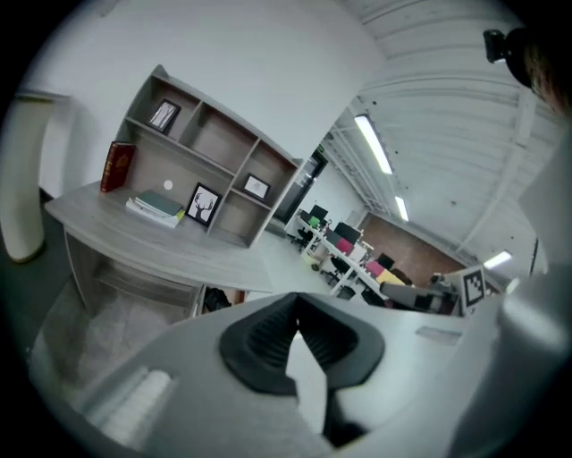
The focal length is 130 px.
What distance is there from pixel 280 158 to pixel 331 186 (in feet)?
13.121

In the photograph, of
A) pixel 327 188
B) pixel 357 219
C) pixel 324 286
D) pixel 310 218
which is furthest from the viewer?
pixel 357 219

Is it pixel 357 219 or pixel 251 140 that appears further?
pixel 357 219

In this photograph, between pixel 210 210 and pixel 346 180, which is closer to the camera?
pixel 210 210

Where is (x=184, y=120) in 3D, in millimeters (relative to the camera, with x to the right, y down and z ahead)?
(-458, -465, 398)

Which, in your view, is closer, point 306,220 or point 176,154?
point 176,154

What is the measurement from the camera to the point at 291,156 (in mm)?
780

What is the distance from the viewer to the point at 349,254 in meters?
2.498

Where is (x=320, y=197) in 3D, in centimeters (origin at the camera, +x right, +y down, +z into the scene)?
(98.5, -101.9, 434.4)

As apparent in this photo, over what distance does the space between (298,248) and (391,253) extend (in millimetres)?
3533

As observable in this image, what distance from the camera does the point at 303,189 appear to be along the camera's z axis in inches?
159.52

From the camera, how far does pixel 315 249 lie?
3.441m

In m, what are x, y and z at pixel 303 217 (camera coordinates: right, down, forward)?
(0.370, -0.295, 3.873)

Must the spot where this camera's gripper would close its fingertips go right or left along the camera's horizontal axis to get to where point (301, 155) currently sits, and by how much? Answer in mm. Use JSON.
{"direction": "right", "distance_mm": 64}

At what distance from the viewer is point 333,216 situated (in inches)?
192.40

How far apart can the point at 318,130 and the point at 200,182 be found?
2.629ft

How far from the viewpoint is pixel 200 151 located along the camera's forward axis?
580mm

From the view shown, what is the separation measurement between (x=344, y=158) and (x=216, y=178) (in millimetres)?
3983

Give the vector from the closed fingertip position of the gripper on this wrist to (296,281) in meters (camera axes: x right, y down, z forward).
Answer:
(0.092, 0.897, 2.189)

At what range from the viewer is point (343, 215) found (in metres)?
5.038

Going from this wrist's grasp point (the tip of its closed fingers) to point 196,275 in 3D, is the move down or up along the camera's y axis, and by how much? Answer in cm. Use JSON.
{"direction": "down", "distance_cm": 11.7}

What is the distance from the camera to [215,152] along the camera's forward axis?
2.014 feet

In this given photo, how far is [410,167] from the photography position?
2002 mm

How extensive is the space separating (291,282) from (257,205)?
68.87 inches

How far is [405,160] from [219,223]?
3145 millimetres

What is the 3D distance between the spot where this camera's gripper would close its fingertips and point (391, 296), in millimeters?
189

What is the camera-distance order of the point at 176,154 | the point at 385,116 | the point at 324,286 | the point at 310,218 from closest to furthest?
the point at 176,154 → the point at 385,116 → the point at 324,286 → the point at 310,218
